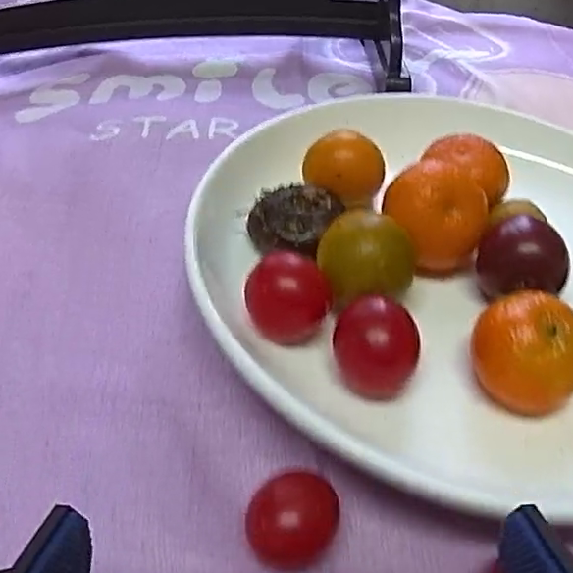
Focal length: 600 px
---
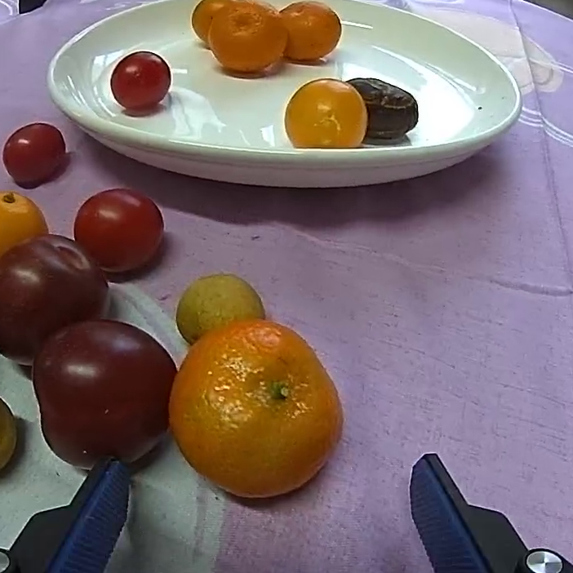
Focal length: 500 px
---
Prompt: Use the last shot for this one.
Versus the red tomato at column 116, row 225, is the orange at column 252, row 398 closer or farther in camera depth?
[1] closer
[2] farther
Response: 1

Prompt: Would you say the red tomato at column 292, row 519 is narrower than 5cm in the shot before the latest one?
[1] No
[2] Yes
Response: 2

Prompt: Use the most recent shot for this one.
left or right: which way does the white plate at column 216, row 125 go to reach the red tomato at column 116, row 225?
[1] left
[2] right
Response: 1

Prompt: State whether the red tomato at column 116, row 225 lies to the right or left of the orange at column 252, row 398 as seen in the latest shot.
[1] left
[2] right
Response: 1

